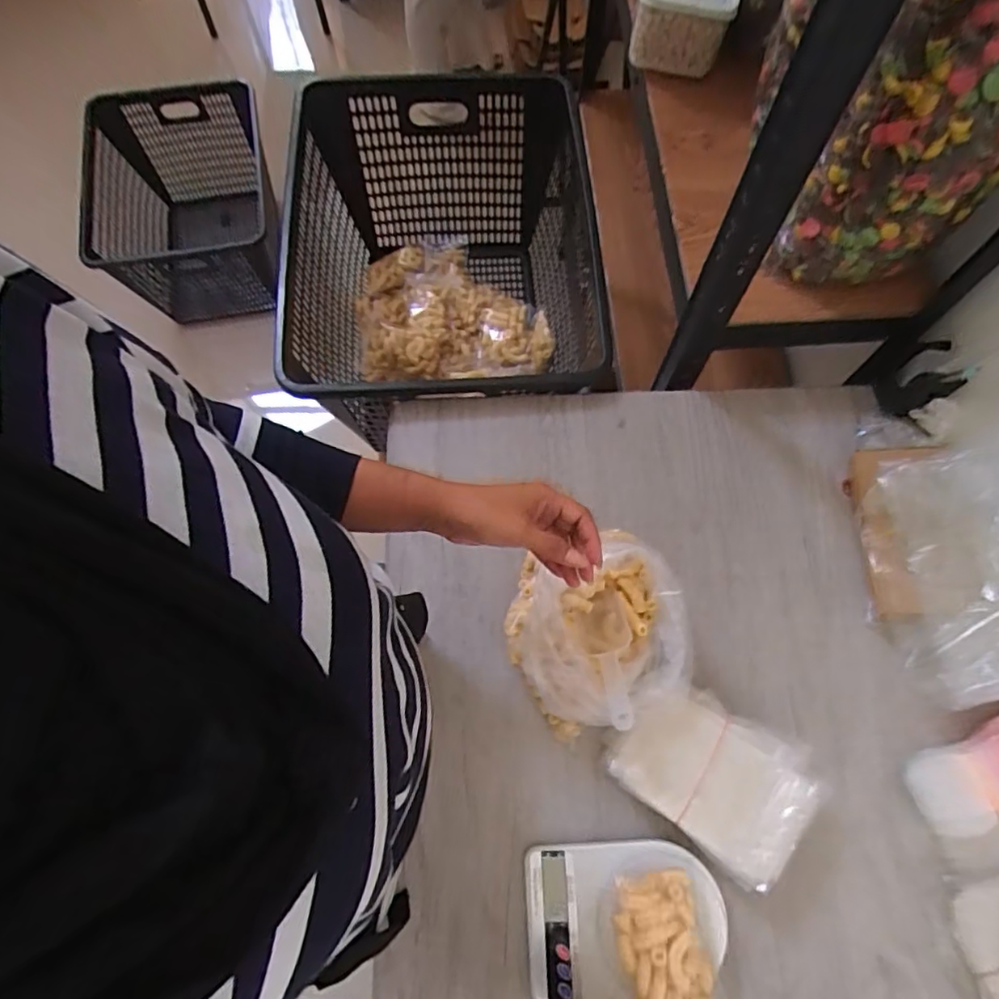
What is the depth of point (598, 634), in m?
0.554
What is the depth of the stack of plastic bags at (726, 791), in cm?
59.3
